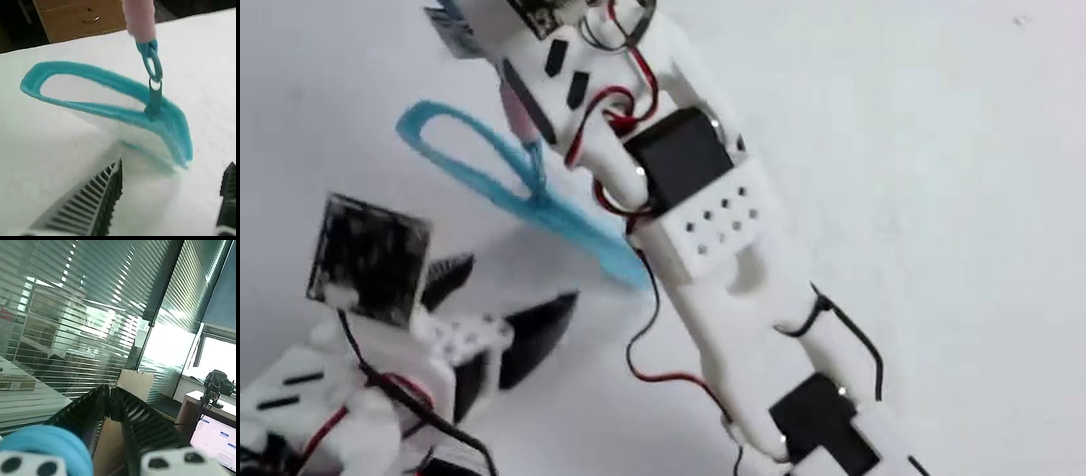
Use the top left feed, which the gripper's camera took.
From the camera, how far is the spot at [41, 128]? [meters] 0.334
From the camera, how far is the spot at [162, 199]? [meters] 0.301
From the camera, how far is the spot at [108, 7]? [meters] 1.253
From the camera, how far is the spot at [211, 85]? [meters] 0.383
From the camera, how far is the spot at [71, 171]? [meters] 0.310
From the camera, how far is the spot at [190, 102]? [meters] 0.366
